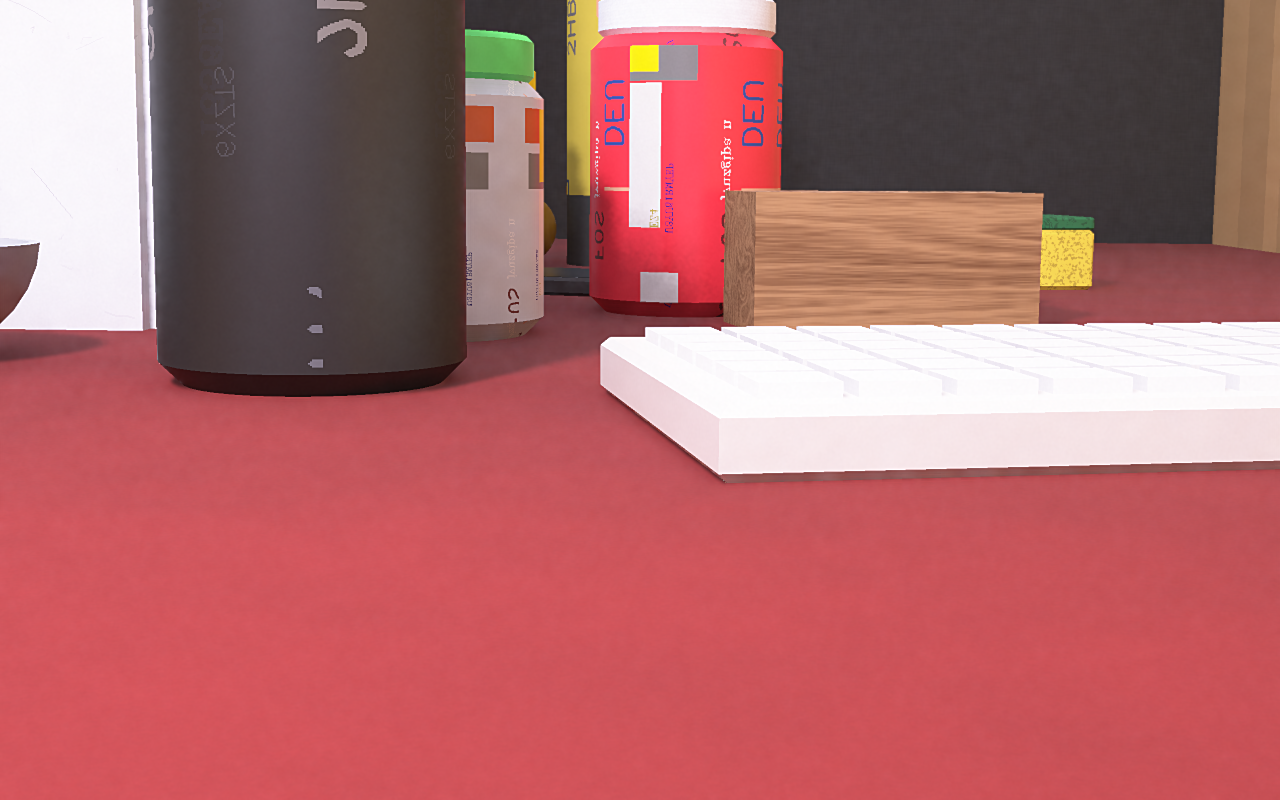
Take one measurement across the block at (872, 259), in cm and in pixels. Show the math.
Physical size ≈ 11.1 cm
Endpoints: (724, 259), (1040, 261)
Apparent size = √((1040 − 724)² + (261 − 259)²) = 316 px
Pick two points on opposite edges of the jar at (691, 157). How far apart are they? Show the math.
Physical size ≈ 7.2 cm
Endpoints: (590, 157), (780, 158)
Apparent size = √((780 − 590)² + (158 − 157)²) = 190 px
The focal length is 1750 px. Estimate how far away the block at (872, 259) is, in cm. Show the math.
Distance from the camera = focal length × physical size ÷ apparent size = 1750 × 11.1 ÷ 316 = 61.5 cm
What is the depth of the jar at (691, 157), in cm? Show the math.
Distance from the camera = focal length × physical size ÷ apparent size = 1750 × 7.2 ÷ 190 = 66.3 cm
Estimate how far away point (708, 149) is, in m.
0.64
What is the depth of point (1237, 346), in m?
0.39
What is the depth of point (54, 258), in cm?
58.7
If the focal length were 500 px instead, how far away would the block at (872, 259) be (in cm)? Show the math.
Distance from the camera = focal length × physical size ÷ apparent size = 500 × 11.1 ÷ 316 = 17.6 cm
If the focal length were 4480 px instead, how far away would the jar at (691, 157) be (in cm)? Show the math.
Distance from the camera = focal length × physical size ÷ apparent size = 4480 × 7.2 ÷ 190 = 169.8 cm
